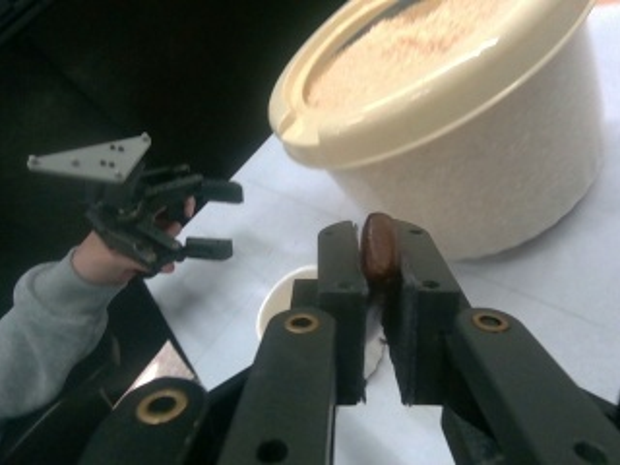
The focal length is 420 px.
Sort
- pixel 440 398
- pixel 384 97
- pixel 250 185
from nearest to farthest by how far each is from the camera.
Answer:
pixel 440 398, pixel 384 97, pixel 250 185

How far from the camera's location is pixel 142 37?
1.151 m

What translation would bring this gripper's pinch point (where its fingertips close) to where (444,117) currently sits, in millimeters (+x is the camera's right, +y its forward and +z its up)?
(45, 72, 60)

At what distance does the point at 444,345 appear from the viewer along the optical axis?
7.7 centimetres

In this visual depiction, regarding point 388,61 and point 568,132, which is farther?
point 388,61

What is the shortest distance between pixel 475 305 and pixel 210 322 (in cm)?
28.0

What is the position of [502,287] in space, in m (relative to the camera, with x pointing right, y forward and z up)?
(0.124, 0.264, -0.036)

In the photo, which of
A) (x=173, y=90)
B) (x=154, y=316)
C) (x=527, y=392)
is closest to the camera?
(x=527, y=392)

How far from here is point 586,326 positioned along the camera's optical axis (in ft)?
0.719

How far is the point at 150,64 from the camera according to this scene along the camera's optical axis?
1.183 meters

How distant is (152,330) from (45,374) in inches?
4.40

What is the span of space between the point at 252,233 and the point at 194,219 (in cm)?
16.0

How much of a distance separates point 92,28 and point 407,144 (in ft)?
3.834

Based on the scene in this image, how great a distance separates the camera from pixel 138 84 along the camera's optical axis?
3.883 ft

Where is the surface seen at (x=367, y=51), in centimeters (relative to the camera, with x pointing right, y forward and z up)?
(4.0, 28.7, 12.5)

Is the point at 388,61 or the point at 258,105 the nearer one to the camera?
the point at 388,61

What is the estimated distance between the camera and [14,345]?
1.455 ft

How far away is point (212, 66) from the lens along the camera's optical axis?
1270mm

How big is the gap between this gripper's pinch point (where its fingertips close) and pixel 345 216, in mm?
309

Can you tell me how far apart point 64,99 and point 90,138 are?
4.33 inches

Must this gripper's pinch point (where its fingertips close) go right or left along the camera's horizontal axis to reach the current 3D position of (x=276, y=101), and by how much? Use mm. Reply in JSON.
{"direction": "left", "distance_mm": 37}

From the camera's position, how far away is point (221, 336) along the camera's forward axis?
41.9 centimetres

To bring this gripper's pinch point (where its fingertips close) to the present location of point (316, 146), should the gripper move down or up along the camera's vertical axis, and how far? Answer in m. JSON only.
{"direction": "up", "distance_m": 0.053}

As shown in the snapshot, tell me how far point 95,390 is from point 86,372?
0.076ft

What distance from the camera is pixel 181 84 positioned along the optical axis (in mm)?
1240

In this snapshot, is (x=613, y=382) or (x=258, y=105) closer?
(x=613, y=382)

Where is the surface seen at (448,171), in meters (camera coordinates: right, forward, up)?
(0.073, 0.216, 0.032)
